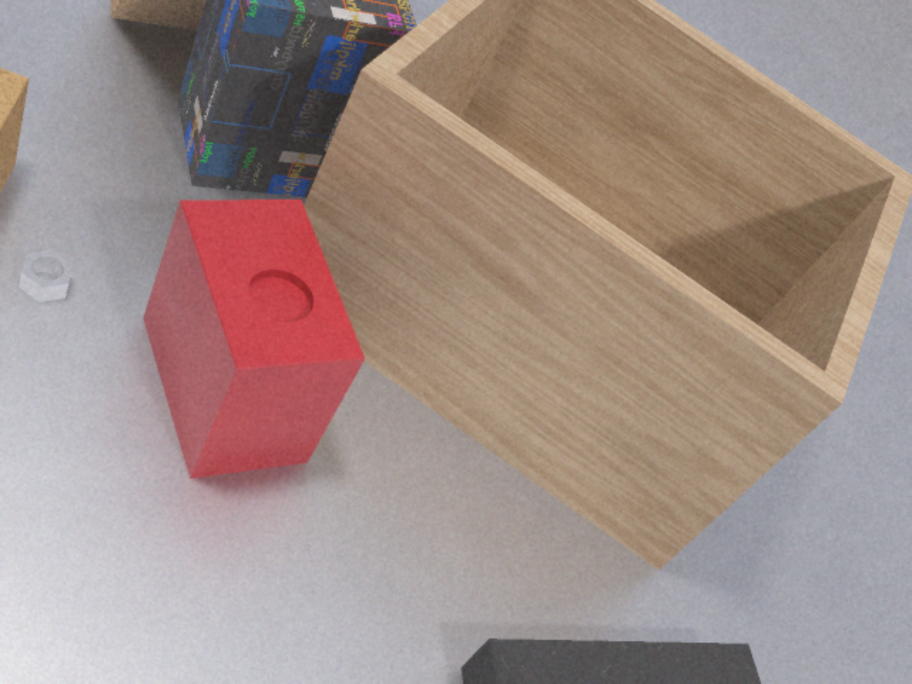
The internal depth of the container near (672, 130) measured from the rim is 10.5 cm.
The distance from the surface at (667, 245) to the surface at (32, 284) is 27.9 cm.
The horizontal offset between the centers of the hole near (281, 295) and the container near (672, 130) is 15.0 cm.
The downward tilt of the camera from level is 45 degrees.
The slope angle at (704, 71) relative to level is 90 degrees.
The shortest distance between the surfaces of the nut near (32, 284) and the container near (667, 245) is 7.4 cm.
